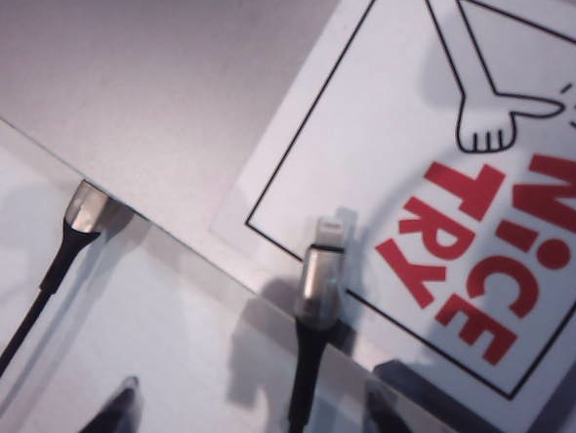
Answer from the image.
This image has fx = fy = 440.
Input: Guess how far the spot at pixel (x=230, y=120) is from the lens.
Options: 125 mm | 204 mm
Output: 125 mm
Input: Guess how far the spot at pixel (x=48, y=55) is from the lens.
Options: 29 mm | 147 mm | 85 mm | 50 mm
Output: 147 mm
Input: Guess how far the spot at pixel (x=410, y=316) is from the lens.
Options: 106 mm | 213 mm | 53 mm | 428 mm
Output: 106 mm
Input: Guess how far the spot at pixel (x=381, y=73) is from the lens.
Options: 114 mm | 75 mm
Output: 114 mm
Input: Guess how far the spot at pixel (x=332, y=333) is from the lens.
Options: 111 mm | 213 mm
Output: 111 mm
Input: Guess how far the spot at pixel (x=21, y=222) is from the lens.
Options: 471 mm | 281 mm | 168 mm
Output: 168 mm
